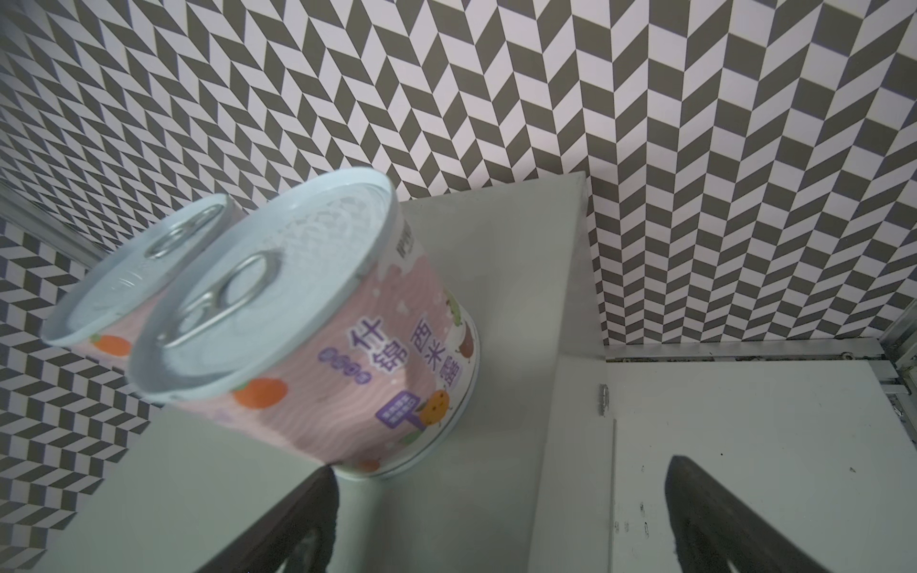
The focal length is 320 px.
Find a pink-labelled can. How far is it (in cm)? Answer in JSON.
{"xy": [310, 339], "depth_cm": 6.6}
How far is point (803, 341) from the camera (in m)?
0.41
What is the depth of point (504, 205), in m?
0.17
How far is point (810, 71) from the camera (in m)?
0.22
